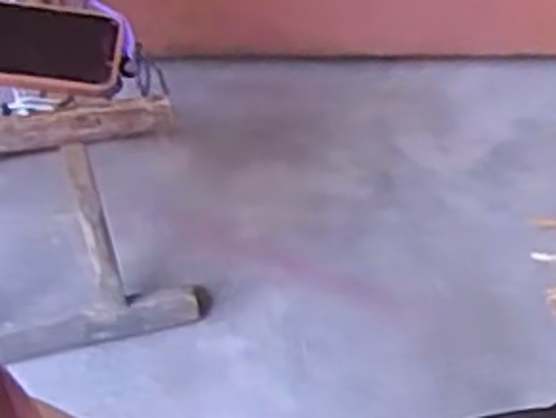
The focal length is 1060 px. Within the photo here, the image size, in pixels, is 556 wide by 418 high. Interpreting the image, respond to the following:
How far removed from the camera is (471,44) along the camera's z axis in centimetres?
112.3

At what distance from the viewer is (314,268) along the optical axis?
3.365 feet

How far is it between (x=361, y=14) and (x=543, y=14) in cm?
18.7

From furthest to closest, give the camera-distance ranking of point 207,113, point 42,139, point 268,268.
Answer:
point 207,113 → point 268,268 → point 42,139

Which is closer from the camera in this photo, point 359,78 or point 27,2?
point 27,2

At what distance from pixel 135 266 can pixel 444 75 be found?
0.394 m

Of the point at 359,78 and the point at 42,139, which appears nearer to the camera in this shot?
the point at 42,139

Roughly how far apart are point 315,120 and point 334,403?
0.311 meters

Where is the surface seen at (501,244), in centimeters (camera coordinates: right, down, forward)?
(21.7, 3.4, 103.2)

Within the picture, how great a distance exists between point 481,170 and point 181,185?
0.306 meters

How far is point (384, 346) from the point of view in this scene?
97.4cm

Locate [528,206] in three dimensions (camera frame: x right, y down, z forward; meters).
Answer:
(0.249, -0.003, 1.060)

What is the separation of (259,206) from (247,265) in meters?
0.071

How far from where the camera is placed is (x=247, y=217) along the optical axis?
1.067 meters

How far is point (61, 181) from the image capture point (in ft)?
3.565

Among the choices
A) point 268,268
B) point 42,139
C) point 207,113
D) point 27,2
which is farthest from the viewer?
point 207,113

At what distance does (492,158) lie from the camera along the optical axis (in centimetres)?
109.7

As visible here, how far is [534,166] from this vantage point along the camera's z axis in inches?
42.82

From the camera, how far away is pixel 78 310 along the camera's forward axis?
96.8 cm

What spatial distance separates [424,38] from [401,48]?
0.028 m

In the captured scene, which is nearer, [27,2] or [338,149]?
[27,2]

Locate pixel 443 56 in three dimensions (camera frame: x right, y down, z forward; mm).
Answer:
(177, -163, 1139)

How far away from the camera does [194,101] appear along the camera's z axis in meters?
1.140
